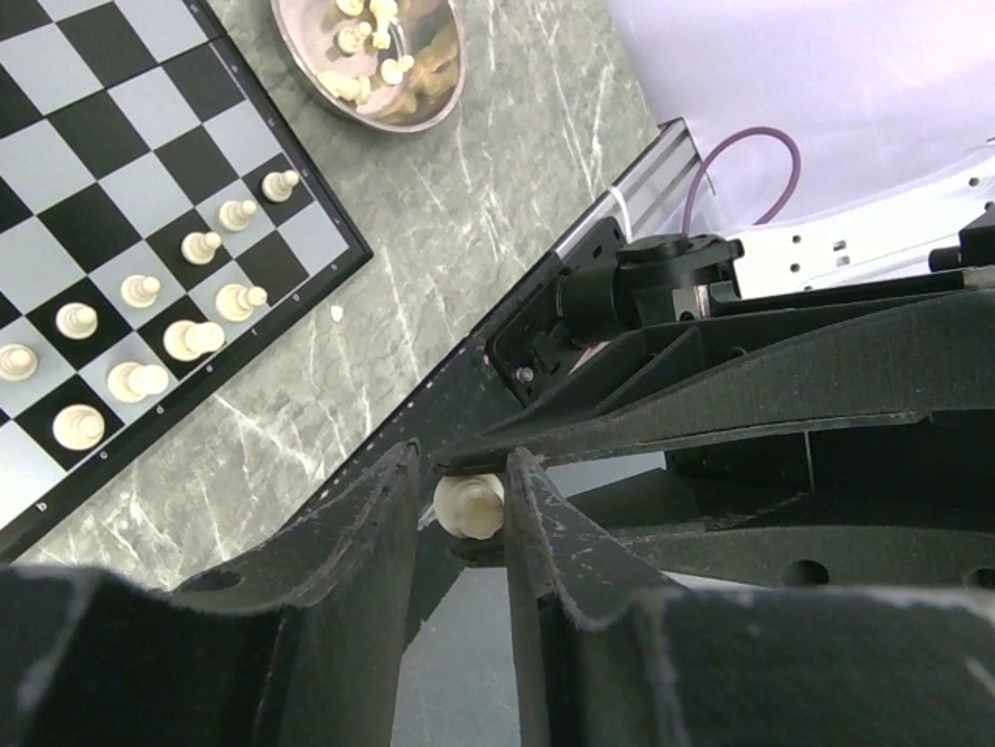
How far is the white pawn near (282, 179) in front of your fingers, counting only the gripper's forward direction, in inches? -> 8.8in
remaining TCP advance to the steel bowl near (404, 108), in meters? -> 0.336m
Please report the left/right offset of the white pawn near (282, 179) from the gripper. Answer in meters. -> 0.105m left
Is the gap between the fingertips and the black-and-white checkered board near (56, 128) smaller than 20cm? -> no
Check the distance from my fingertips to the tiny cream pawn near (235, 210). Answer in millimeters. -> 255mm
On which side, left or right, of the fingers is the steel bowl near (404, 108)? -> left
